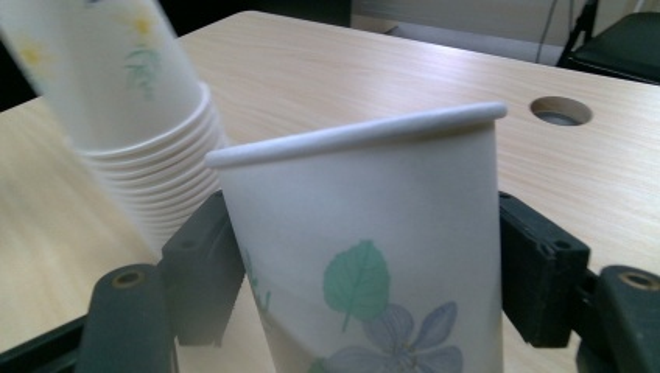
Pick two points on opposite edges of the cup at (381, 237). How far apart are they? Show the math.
True size ≈ 5.5 cm
Opposite edges: (237, 237), (498, 237)
Size in the image = 498 - 237 = 261 px
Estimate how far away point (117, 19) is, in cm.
12.9
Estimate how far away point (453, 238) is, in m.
0.062
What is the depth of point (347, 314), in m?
0.064
